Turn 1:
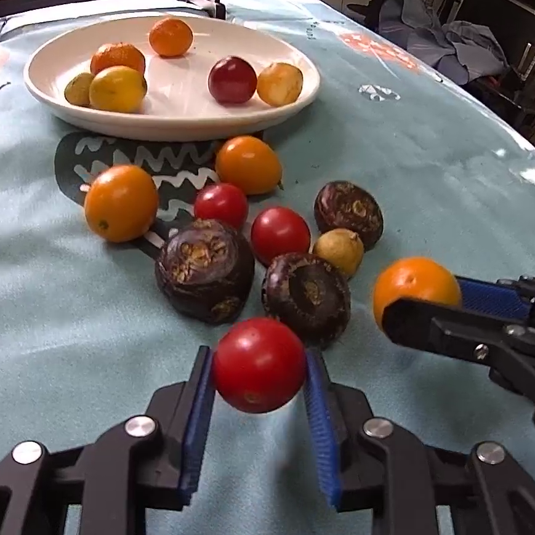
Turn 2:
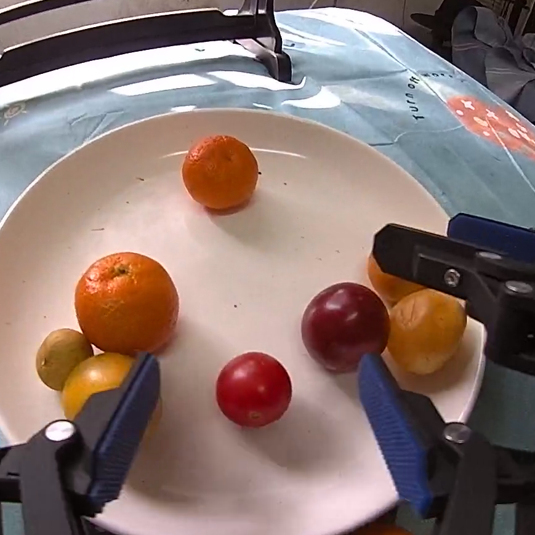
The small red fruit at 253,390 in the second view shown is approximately 2.9 centimetres in width.
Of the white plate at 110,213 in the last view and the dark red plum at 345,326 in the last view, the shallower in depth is the dark red plum.
